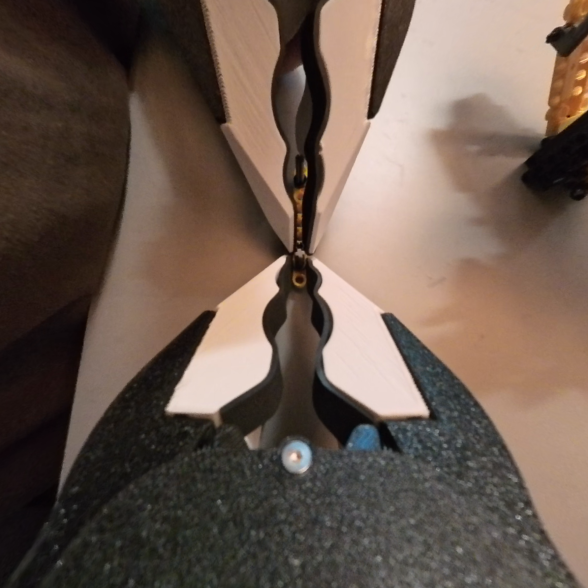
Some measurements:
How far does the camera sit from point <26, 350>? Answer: 12.3 centimeters.
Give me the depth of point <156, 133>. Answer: 17.1 centimeters.
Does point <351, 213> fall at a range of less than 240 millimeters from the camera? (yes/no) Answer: Yes.
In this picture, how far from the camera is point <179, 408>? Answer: 6.6 centimeters.
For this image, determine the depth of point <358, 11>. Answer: 9.1 centimeters.
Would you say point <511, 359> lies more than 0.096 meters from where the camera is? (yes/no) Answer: Yes.
